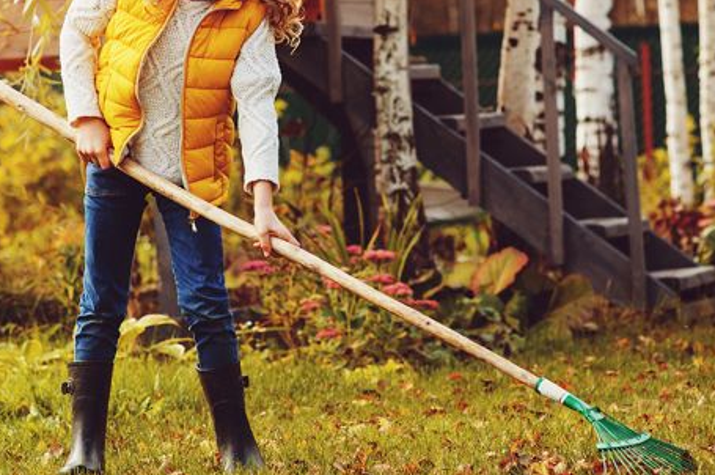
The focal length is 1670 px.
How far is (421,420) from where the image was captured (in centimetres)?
578

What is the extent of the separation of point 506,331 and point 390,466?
8.60ft

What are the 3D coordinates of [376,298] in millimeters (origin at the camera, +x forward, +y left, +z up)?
(4605, -51, -165)

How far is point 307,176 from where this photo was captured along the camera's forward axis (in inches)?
365

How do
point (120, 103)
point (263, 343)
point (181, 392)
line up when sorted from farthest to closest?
point (263, 343)
point (181, 392)
point (120, 103)

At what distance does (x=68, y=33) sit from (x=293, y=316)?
110 inches

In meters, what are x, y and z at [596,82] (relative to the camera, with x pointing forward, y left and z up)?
(9.42, -1.34, 0.87)

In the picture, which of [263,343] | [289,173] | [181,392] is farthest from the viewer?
[289,173]

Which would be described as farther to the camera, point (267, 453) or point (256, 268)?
point (256, 268)

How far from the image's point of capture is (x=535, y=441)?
5.19m

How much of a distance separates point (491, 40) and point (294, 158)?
27.5 feet

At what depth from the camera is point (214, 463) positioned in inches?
201

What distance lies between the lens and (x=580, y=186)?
28.6 feet

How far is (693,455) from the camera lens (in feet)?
16.0

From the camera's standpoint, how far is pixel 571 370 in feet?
22.5

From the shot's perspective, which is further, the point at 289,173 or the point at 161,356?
the point at 289,173

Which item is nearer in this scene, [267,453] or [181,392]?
[267,453]

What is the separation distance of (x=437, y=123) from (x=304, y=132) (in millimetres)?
1075

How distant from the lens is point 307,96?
8589 mm

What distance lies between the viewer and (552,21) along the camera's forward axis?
8.11m

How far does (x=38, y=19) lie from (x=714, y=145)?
5.25 metres

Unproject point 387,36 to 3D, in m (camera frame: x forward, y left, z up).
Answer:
(7.88, -0.14, 0.95)

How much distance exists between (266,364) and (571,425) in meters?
1.97
